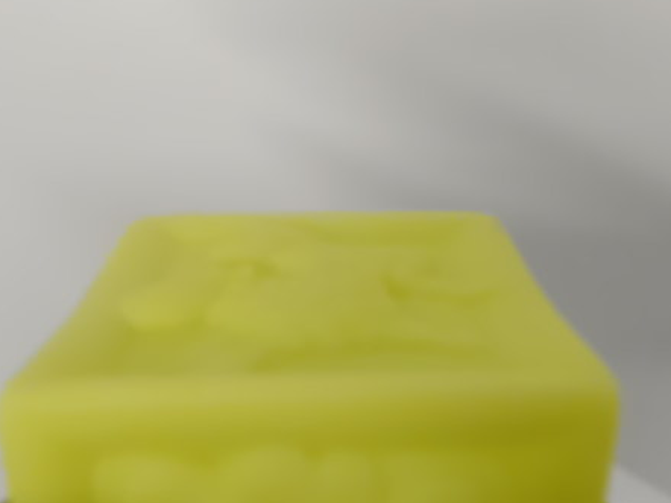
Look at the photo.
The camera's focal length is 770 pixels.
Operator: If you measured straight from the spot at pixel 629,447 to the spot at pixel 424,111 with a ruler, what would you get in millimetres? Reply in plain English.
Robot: They're about 133mm apart.
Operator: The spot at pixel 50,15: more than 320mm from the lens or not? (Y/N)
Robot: N
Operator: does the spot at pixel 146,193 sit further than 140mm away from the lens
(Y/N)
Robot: Y
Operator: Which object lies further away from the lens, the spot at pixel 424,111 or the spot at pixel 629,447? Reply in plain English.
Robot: The spot at pixel 629,447.
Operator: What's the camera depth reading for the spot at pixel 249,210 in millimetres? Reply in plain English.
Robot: It's roughly 229mm from the lens.
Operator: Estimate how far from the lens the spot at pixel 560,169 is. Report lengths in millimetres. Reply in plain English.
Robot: Roughly 229mm.
